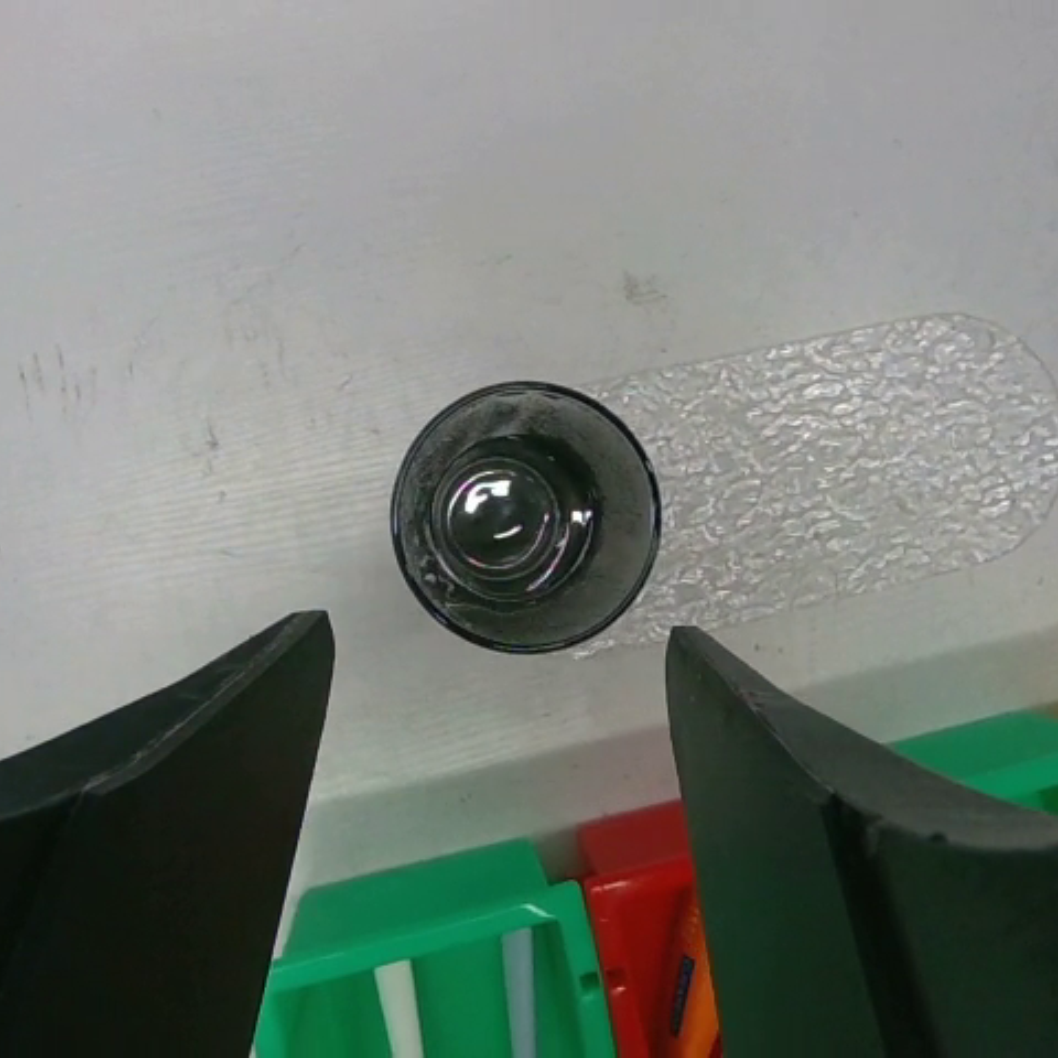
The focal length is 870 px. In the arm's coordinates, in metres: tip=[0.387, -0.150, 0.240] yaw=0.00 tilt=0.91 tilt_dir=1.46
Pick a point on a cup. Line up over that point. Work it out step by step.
Cup: at (525, 519)
Where the gripper would land: (454, 600)
Error right in the image ≈ 0.031 m
Error up in the image ≈ 0.029 m
Image right, in the arm's axes = (cos(yaw), sin(yaw)) = (cos(0.00), sin(0.00)) = (1.000, 0.000)
Image up, in the arm's axes = (-sin(yaw), cos(yaw)) = (0.000, 1.000)
Move = error right × image right + error up × image up = 0.031 × (1.000, 0.000) + 0.029 × (0.000, 1.000) = (0.031, 0.029) m
Goal = tip + move = (0.387, -0.150) + (0.031, 0.029) = (0.418, -0.121) m
Distance to move = √(0.031² + 0.029²) = 0.042 m
Already lined up (within 0.02 m)? 0.042 ≥ 0.02, so no
